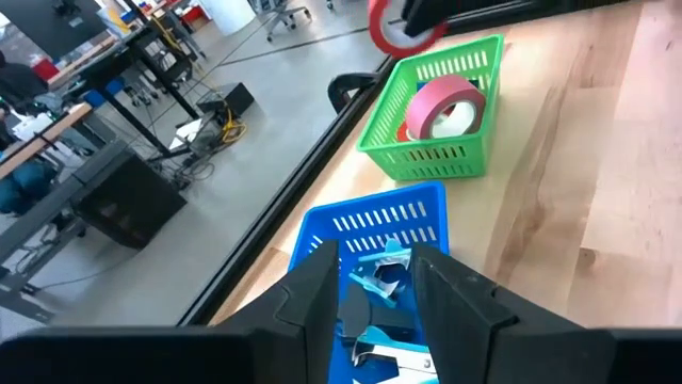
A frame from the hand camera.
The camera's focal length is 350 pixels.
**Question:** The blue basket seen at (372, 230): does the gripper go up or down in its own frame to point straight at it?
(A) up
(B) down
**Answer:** (B)

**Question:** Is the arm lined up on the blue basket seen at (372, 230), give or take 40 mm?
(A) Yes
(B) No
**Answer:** (B)

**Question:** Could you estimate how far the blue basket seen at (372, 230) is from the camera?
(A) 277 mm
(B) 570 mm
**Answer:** (A)

